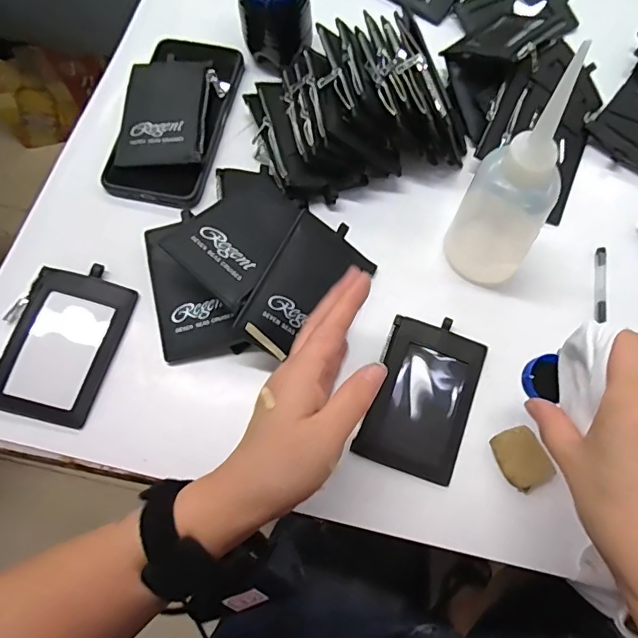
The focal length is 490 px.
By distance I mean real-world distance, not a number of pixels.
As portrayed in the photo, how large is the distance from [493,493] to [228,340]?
21.9 centimetres

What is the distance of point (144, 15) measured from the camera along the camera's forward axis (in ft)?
1.771

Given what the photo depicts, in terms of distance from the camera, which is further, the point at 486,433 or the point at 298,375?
the point at 486,433

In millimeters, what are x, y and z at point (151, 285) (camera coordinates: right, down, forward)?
(-126, -24, 390)

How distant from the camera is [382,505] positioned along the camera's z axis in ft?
1.072

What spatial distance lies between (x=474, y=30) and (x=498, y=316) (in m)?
0.295

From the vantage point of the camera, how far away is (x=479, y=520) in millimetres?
318

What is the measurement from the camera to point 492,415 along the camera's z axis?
0.344m

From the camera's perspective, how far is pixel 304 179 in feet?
1.343

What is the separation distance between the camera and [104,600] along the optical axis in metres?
0.264

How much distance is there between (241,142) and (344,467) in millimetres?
301

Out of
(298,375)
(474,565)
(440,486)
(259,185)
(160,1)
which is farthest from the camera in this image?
(474,565)

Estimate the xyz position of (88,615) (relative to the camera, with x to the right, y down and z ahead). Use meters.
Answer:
(-0.122, 0.160, 0.262)

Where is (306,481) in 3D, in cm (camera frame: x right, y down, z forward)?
(-0.5, 8.2, 24.2)

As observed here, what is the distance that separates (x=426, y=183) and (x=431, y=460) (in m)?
0.241

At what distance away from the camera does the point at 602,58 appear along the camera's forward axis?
46.3 centimetres

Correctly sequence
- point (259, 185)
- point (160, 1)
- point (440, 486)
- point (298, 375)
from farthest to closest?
point (160, 1) > point (259, 185) > point (440, 486) > point (298, 375)

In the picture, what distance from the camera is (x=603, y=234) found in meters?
0.401

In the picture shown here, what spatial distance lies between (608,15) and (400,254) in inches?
13.87

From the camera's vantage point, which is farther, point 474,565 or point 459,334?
point 474,565

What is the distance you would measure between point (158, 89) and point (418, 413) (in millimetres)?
362

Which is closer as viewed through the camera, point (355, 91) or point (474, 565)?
point (355, 91)

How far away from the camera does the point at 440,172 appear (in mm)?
437
